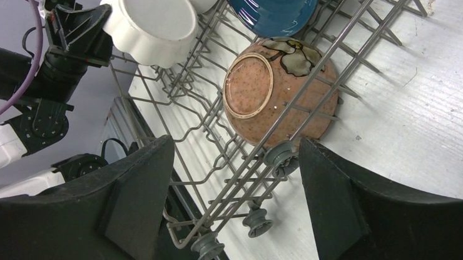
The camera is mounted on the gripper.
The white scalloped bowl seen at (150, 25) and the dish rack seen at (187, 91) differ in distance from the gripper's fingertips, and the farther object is the dish rack.
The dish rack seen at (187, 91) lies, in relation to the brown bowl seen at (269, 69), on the left side of it in the image.
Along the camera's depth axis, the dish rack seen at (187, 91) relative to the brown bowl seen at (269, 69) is farther.
